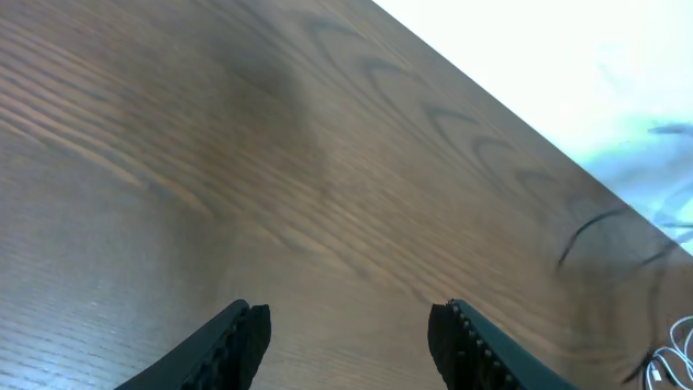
Are the camera and the spot at pixel <209, 201> separated by more than 45 cm? Write 1 for yes and 0 for no.
=> 0
Are the camera and the spot at pixel <31, 214> separated by more than 14 cm? Write 1 for yes and 0 for no.
=> 1
Are the camera and the spot at pixel <410, 35> separated by more than 70 cm? Write 1 for yes and 0 for no.
=> 0
